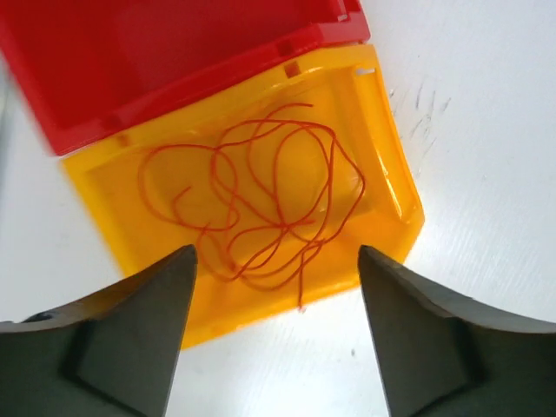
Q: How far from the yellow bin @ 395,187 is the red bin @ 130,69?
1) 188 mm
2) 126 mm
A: 1
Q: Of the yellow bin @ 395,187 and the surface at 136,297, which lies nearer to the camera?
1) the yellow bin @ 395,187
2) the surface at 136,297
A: 2
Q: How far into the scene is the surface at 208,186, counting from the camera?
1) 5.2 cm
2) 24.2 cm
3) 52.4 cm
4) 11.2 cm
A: 2
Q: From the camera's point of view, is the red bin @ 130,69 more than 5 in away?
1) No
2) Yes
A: 2
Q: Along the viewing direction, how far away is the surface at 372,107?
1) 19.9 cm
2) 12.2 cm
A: 1
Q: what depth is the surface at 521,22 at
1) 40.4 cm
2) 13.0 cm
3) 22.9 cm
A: 3
